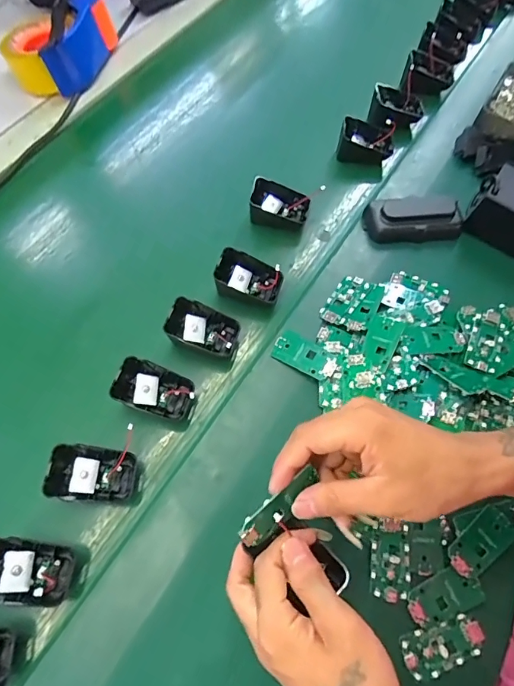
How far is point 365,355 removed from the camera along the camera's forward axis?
0.418 meters

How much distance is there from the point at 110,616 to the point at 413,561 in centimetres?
24.7

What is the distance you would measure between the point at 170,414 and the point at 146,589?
14.3 centimetres

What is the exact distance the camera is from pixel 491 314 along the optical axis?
437 mm

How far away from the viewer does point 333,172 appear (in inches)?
22.86

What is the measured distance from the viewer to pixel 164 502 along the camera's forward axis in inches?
14.66

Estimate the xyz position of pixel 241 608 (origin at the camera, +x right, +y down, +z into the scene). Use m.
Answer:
(-0.010, 0.179, 0.295)

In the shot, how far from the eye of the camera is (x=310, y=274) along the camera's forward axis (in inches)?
19.01

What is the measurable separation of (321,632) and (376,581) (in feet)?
0.382

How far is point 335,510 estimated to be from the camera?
0.278m

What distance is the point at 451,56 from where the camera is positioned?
2.132 feet

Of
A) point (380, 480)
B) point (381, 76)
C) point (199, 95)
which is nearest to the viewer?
point (380, 480)

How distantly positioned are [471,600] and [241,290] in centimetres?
33.9

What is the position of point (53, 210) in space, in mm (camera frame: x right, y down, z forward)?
(-241, -156, 516)

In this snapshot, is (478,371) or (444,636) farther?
(478,371)

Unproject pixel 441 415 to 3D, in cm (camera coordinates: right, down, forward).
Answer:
(16.5, 6.5, 39.0)

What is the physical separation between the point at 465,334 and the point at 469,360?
28mm

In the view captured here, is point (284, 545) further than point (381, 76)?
No

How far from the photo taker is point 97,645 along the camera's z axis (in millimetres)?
339

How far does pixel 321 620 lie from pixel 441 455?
0.121m

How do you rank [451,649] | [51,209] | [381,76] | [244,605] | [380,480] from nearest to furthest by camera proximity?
[380,480] → [244,605] → [451,649] → [51,209] → [381,76]

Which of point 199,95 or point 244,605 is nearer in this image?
point 244,605

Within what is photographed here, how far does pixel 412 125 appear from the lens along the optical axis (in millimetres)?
603
